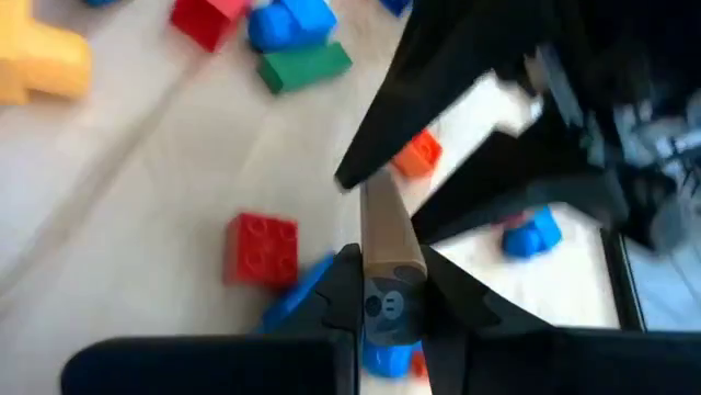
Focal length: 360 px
Can you see whether the red brick near <261, 251> or the tan bar near <383, 224> is farther from the camera? Reply in plain English. Answer: When the red brick near <261, 251> and the tan bar near <383, 224> are compared by camera distance, the farther is the red brick.
Is the red brick near <261, 251> more than 81 mm wide, edge to edge? Answer: No.
I'm wondering how far the tan bar near <383, 224> is from the red brick near <261, 251>. [mm] Reply in plain English. Answer: The red brick near <261, 251> and the tan bar near <383, 224> are 82 mm apart.
